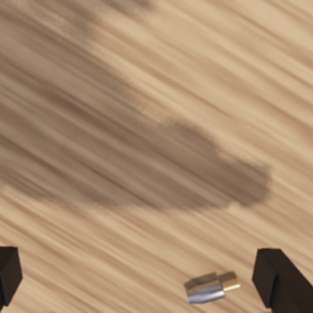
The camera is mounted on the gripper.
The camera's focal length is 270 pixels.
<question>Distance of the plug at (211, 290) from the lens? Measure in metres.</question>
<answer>It's 0.159 metres away.</answer>
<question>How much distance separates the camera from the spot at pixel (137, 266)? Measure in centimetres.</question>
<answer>The depth is 16.9 centimetres.</answer>
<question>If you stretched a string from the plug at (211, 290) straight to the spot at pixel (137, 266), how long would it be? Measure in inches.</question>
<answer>Approximately 1.8 inches.</answer>
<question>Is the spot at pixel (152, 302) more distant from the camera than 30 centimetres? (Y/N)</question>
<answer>N</answer>
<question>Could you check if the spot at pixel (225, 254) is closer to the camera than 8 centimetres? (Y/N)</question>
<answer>N</answer>
